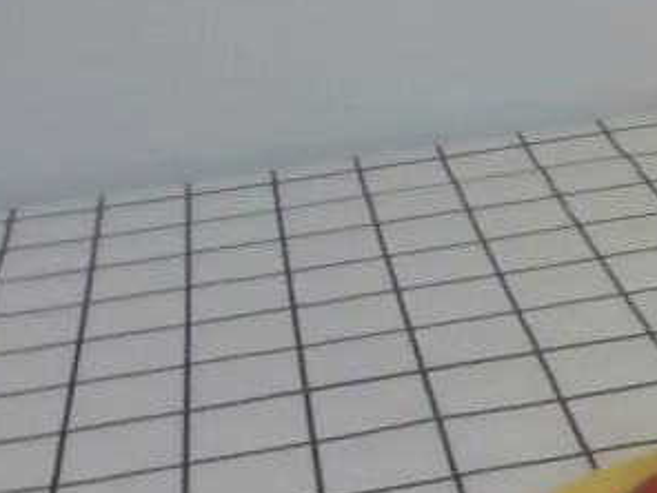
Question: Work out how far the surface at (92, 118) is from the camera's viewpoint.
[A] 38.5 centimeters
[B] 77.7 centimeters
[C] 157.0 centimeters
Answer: B

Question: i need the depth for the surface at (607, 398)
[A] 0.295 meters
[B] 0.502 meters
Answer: B

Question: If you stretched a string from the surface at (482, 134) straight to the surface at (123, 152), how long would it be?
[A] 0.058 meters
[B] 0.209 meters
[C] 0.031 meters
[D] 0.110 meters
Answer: B

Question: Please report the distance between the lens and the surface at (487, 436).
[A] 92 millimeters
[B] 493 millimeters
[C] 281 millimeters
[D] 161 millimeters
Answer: B

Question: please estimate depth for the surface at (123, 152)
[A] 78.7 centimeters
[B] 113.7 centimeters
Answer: A

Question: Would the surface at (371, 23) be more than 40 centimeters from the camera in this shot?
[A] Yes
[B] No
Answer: A

